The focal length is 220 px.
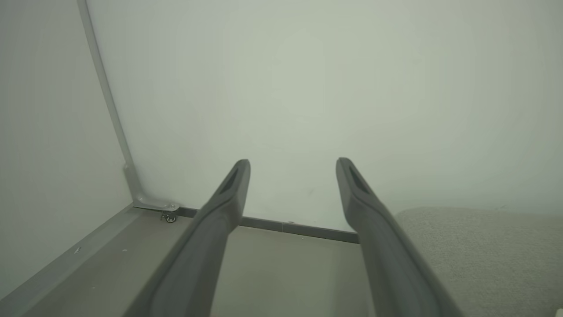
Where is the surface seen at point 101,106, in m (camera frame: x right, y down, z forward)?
(-0.667, -0.191, 0.800)

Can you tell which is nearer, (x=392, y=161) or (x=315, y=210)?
(x=392, y=161)

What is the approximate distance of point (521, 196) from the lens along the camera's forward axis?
1.965ft

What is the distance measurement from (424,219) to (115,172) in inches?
41.13

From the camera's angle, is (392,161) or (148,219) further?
(148,219)

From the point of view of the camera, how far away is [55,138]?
0.660 m

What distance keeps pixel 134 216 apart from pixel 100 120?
44.6 centimetres

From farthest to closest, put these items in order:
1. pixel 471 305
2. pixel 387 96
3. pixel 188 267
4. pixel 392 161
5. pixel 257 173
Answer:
pixel 257 173, pixel 392 161, pixel 387 96, pixel 471 305, pixel 188 267

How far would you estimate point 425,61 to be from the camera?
533 mm

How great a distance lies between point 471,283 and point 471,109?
463mm

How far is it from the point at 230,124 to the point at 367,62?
1.499 feet

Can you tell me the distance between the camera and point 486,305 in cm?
24.9

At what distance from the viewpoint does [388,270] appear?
2.37 inches

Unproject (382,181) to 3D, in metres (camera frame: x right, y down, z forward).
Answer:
(0.323, 0.076, 0.691)

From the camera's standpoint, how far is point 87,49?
73.6 centimetres

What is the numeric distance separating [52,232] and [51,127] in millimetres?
329

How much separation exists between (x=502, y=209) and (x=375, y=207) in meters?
0.846

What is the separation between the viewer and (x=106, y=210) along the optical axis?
836mm

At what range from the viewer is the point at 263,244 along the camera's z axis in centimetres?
82.7

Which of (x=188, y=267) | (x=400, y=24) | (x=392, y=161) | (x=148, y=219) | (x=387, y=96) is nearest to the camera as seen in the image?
(x=188, y=267)

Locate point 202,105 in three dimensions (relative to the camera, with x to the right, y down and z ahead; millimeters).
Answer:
(-268, -178, 747)

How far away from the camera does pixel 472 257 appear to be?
308mm

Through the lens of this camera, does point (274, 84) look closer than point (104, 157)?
Yes
